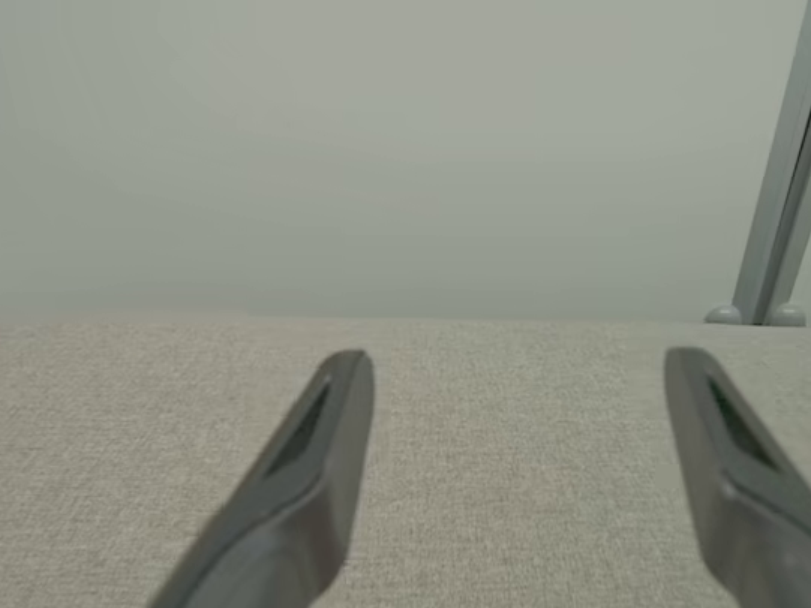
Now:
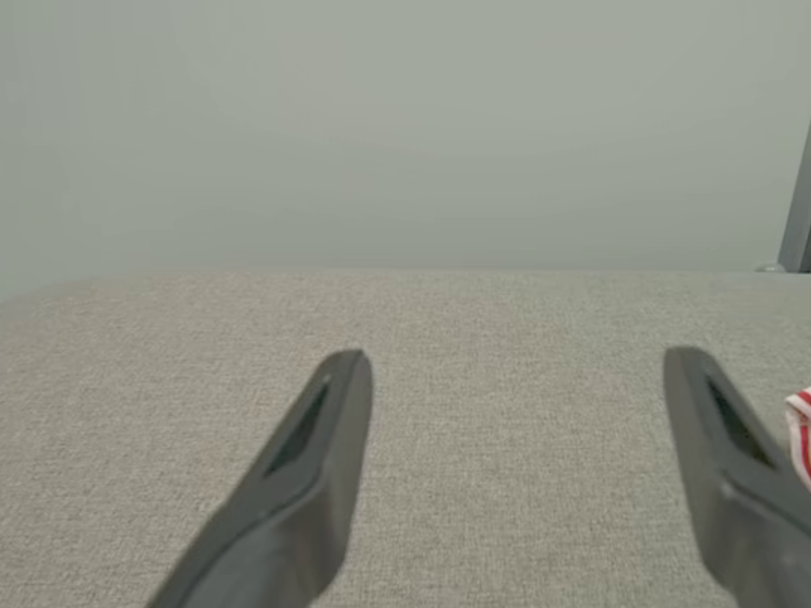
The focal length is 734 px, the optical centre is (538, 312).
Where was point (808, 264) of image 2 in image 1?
[763, 308]
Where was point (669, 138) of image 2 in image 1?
[617, 169]
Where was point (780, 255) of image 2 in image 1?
[734, 299]
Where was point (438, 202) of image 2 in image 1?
[358, 234]
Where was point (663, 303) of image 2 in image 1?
[616, 369]
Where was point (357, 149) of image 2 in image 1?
[264, 171]
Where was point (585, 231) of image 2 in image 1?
[523, 269]
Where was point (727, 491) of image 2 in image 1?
on the gripper
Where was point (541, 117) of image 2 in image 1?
[476, 142]
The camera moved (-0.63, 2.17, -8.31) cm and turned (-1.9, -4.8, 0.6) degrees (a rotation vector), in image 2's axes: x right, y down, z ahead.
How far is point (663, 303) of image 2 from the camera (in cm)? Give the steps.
Match in image 1: (616, 369)
Lens distortion: small
Corrected for the turn = (616, 369) rotated by (1.9, 4.8, -0.6) degrees = (679, 344)
Shift in y = 344 - 303 = 41 px
Pixels from centre = 344 - 312 = 32 px
Depth = (focal length * move down - pixels from centre * move ahead) / shift = (734 * 2.17 - 32 * (-8.31)) / 41 = (1592.78 - (-265.92)) / 41 = 1858.7 / 41 = 45.3 cm
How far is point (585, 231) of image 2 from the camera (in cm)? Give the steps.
Match in image 1: (523, 269)
Lens distortion: small
Corrected for the turn = (523, 269) rotated by (1.9, 4.8, -0.6) degrees = (584, 244)
Shift in y = 244 - 231 = 13 px
Pixels from centre = 244 - 312 = -68 px
Depth = (focal length * move down - pixels from centre * move ahead) / shift = (734 * 2.17 - (-68) * (-8.31)) / 13 = (1592.78 - 565.08) / 13 = 1027.7 / 13 = 79.1 cm
